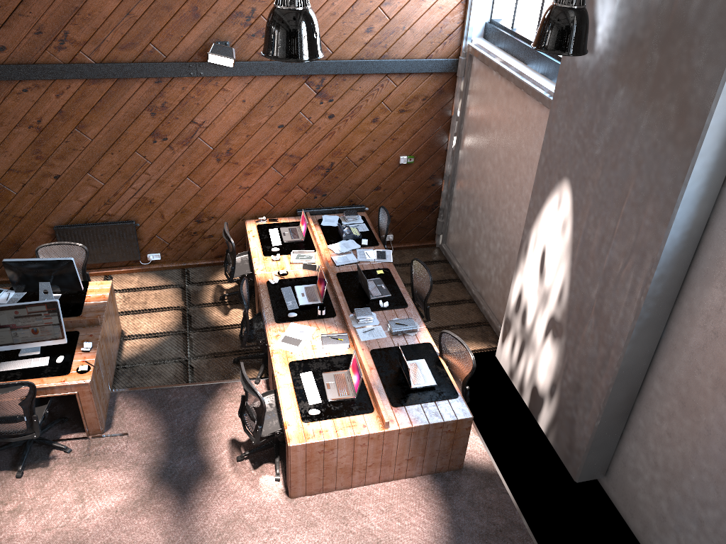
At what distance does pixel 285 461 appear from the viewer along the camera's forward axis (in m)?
6.24

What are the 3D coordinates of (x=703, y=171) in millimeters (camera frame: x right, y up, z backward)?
(2327, 690, -4295)

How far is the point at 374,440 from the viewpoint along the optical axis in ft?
18.8

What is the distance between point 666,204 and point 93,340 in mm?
5477

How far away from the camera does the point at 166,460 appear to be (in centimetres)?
617

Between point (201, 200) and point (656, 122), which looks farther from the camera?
point (201, 200)

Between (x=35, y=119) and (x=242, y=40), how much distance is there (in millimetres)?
2640

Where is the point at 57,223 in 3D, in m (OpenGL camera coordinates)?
(-4.01, 0.64, -8.26)

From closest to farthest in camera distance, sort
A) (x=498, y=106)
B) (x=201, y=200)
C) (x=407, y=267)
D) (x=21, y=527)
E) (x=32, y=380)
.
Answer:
(x=21, y=527) < (x=32, y=380) < (x=498, y=106) < (x=201, y=200) < (x=407, y=267)

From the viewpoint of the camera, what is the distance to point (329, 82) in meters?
8.11

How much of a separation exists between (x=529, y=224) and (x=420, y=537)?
3230mm

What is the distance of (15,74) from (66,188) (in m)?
1.49

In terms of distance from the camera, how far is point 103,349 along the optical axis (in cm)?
666

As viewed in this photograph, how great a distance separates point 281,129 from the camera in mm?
8298

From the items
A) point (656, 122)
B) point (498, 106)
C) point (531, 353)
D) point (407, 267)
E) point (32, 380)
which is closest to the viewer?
point (656, 122)

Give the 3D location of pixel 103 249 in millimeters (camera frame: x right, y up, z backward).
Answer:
(-3514, 303, -8526)

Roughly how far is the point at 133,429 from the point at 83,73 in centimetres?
411

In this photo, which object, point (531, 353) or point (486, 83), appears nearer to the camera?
point (531, 353)

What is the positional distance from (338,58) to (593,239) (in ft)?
13.8

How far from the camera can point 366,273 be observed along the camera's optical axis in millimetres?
7797

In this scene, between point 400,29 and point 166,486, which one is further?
point 400,29

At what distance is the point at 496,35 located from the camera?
25.9 feet

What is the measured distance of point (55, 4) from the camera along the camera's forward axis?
6.90 meters
